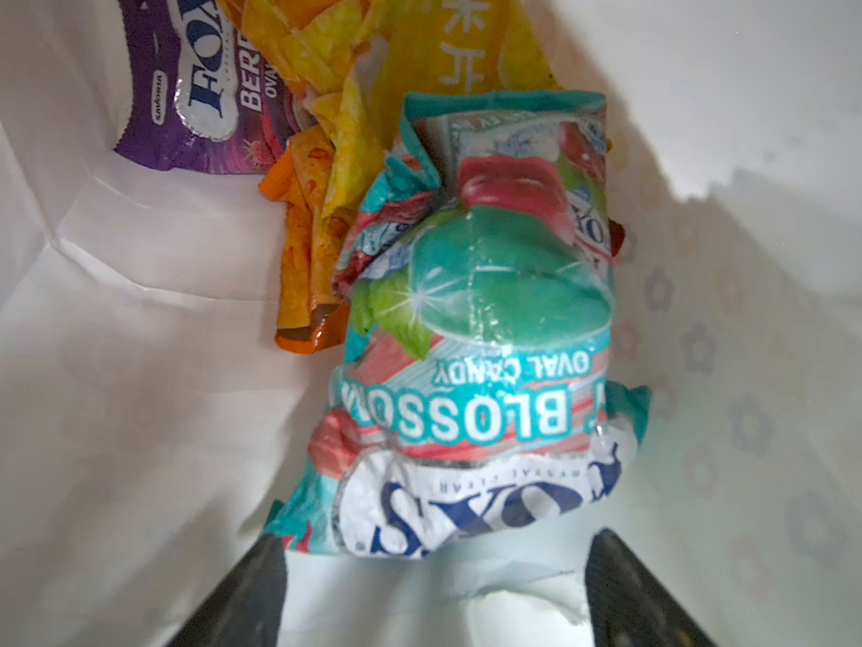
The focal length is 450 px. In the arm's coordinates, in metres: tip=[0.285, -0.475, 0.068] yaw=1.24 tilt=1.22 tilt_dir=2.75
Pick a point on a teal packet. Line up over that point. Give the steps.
Teal packet: pixel (488, 321)
Going straight down, the gripper lands at: (399, 609)
Error right in the image ≈ 0.008 m
Error up in the image ≈ 0.038 m
Image right, in the arm's axes = (cos(yaw), sin(yaw)) = (cos(1.24), sin(1.24)) = (0.325, 0.946)
Image up, in the arm's axes = (-sin(yaw), cos(yaw)) = (-0.946, 0.325)
Move = error right · image right + error up · image up = 0.008 · (0.325, 0.946) + 0.038 · (-0.946, 0.325) = (-0.033, 0.020) m
Goal = tip + move = (0.285, -0.475) + (-0.033, 0.020) = (0.252, -0.455) m
Distance to move = √((-0.033)² + 0.020²) = 0.039 m
Lined up already (within 0.02 m)? 0.039 ≥ 0.02, so no
